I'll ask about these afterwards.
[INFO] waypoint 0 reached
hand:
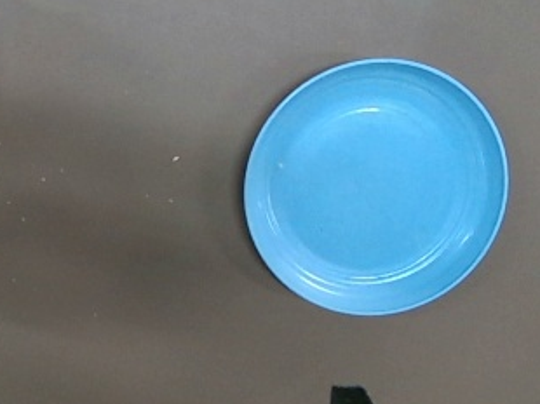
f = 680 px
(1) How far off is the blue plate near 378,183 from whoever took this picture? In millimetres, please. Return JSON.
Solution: {"estimate_mm": 526}
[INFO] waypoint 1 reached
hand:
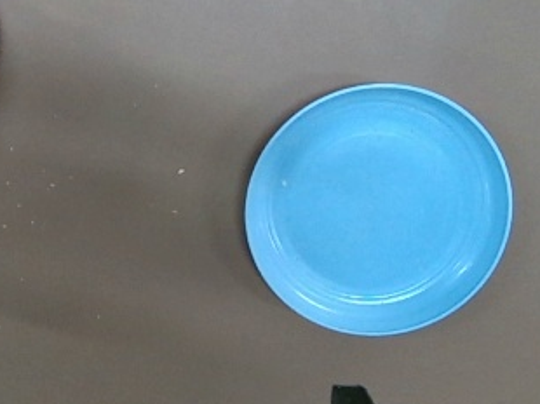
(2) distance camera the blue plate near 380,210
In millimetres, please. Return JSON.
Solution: {"estimate_mm": 528}
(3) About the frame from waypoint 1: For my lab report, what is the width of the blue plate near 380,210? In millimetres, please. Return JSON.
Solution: {"estimate_mm": 202}
